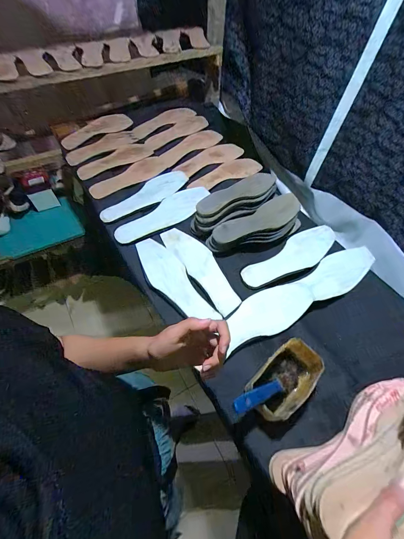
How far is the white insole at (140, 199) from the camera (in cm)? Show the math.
Edges: (104, 222), (183, 172)
Real size ≈ 26.1 cm
Size in the image = sqrt((183 - 104)^2 + (222 - 172)^2) = 93 px
Focal length ≈ 250 px
Distance = focal length * real size / size in the image = 250 * 26.1 / 93 = 70.2 cm
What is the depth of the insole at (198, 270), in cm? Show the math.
Edges: (171, 228), (236, 309)
Real size ≈ 23.5 cm
Size in the image = sqrt((236 - 171)^2 + (309 - 228)^2) = 104 px
Distance = focal length * real size / size in the image = 250 * 23.5 / 104 = 56.5 cm
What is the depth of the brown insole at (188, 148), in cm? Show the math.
Edges: (162, 161), (217, 132)
Real size ≈ 20.2 cm
Size in the image = sqrt((217 - 162)^2 + (161 - 132)^2) = 62 px
Distance = focal length * real size / size in the image = 250 * 20.2 / 62 = 81.5 cm
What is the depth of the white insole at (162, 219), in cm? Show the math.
Edges: (116, 241), (208, 191)
Real size ≈ 27.2 cm
Size in the image = sqrt((208 - 116)^2 + (241 - 191)^2) = 105 px
Distance = focal length * real size / size in the image = 250 * 27.2 / 105 = 64.8 cm
